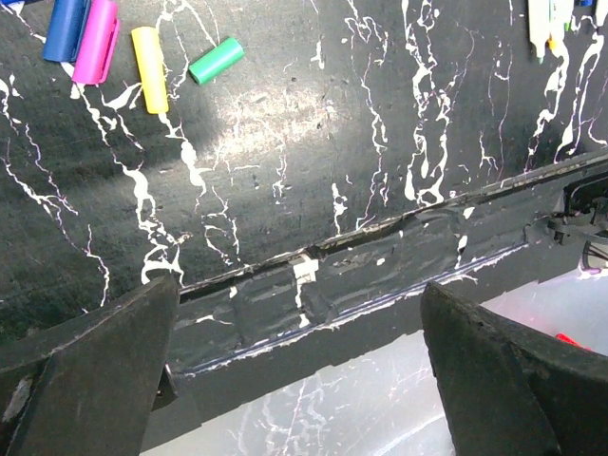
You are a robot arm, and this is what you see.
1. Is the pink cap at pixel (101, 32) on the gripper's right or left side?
Left
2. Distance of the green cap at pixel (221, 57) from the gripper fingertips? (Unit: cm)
14.4 cm
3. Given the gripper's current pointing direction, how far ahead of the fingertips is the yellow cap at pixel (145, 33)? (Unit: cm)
12.4 cm
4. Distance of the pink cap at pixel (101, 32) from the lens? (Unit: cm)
19.8 cm
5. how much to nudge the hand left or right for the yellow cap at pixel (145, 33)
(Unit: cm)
Left: 7.7 cm
